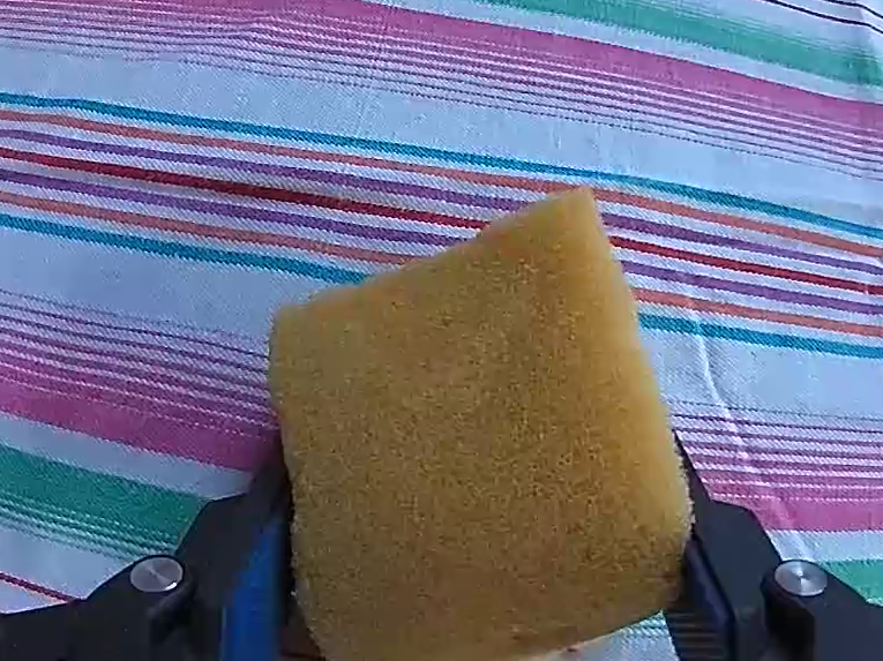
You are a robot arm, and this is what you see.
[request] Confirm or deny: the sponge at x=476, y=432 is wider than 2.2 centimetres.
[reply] yes
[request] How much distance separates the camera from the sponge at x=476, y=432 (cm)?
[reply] The depth is 9.4 centimetres.
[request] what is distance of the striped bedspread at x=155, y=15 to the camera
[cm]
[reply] The depth is 15.5 centimetres.
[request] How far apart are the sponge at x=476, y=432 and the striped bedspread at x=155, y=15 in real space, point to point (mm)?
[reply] About 129 millimetres, straight-line.
